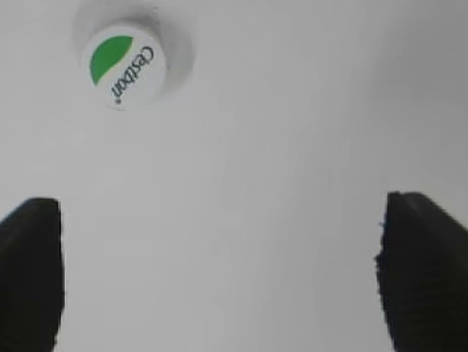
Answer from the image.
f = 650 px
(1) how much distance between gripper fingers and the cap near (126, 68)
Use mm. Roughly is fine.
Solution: 119 millimetres
